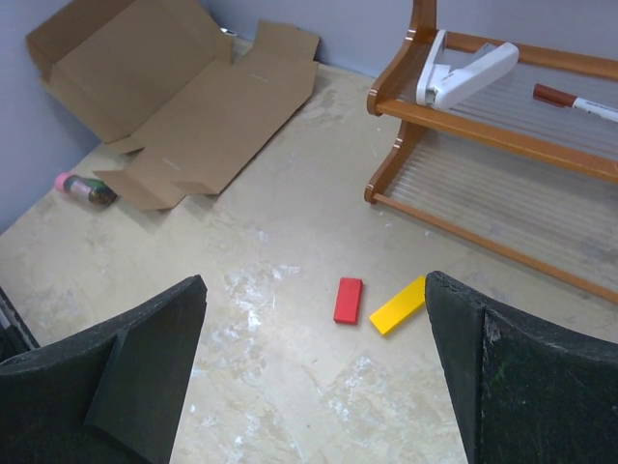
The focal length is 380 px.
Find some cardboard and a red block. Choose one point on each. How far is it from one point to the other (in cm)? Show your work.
Cardboard: pixel (142, 70), depth ≈ 78.4 cm
Red block: pixel (351, 287), depth ≈ 49.3 cm
Gap in the image plane ≈ 58.1 cm
Depth gap = 78.4 - 49.3 = 29.1 cm
Straight-line distance = √(gap in the image plane² + depth gap²) = √(58.1² + 29.1²) = 65.0 cm
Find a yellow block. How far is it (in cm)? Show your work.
Location: (407, 304)
Edge pixels: (395, 296), (410, 315)
Span in the image = √((410 - 395)² + (315 - 296)²) = 24 px
Physical span ≈ 2.9 cm
Depth = focal length × physical span / span in the image = 380 × 2.9 / 24 = 45.9 cm
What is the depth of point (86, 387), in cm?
7.3
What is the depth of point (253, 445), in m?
0.443
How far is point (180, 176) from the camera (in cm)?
69.7
